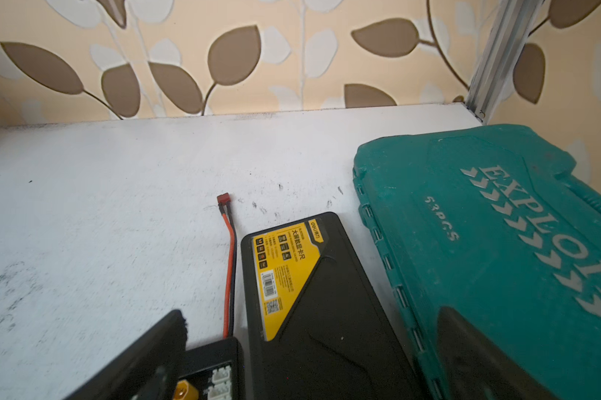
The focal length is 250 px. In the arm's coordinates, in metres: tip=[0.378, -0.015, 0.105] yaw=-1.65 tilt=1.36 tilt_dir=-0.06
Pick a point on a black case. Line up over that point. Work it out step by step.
Black case: pixel (334, 349)
Spot straight below the gripper: (315, 384)
Error right in the picture ≈ 0.012 m
Error up in the picture ≈ 0.016 m
Picture right, in the arm's axes = (cos(yaw), sin(yaw)) = (cos(-1.65), sin(-1.65)) = (-0.079, -0.997)
Picture up, in the arm's axes = (-sin(yaw), cos(yaw)) = (0.997, -0.079)
Move = error right × picture right + error up × picture up = 0.012 × (-0.079, -0.997) + 0.016 × (0.997, -0.079) = (0.015, -0.013) m
Target = tip + move = (0.378, -0.015) + (0.015, -0.013) = (0.393, -0.028) m
Distance to move = √(0.015² + (-0.013)²) = 0.01985 m
Lined up already (within 0.02 m)? 0.01985 < 0.02, so yes
